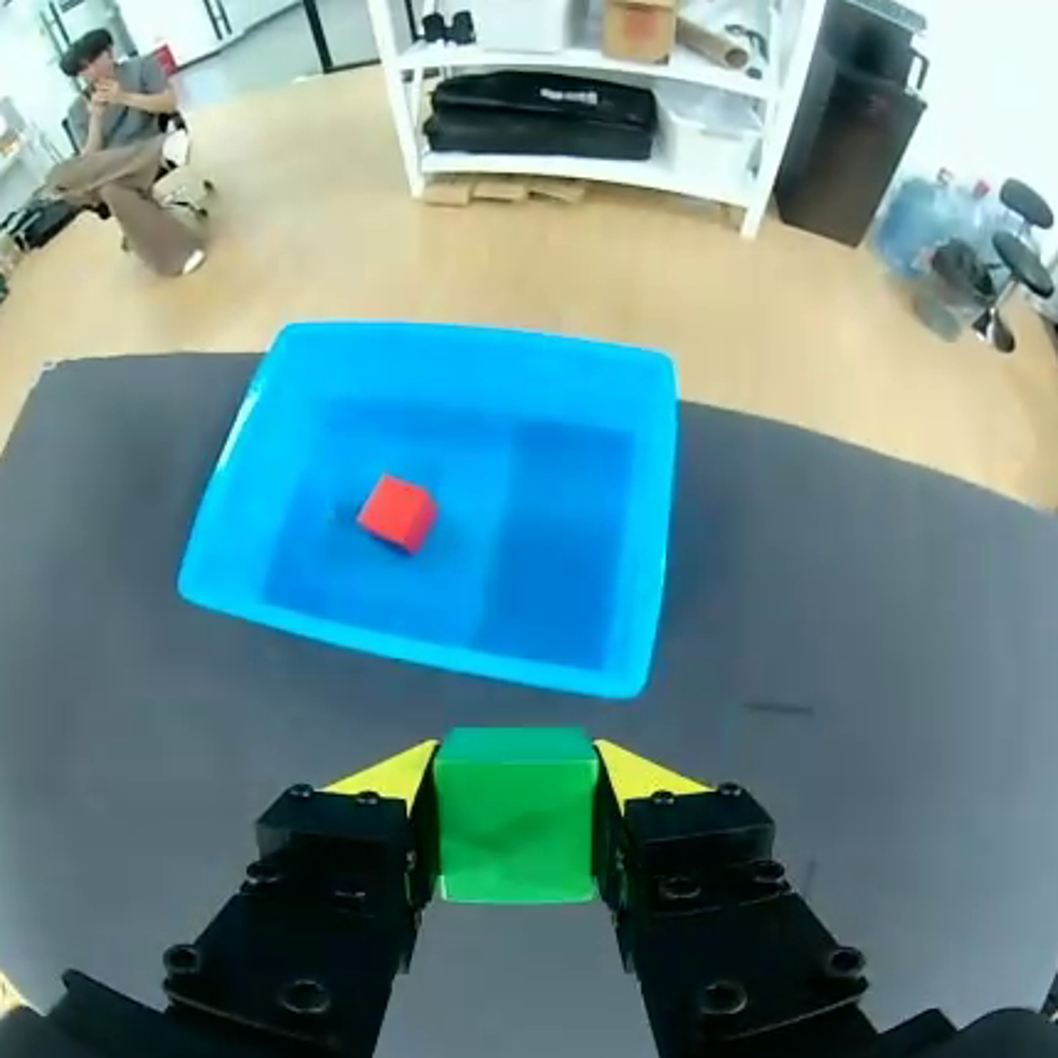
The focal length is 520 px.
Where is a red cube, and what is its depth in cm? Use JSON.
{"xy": [395, 511], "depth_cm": 26.6}
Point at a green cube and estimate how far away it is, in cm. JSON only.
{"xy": [516, 815], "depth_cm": 9.8}
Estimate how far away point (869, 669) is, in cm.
26.6
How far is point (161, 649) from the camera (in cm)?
27.6
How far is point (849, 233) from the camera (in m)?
1.272
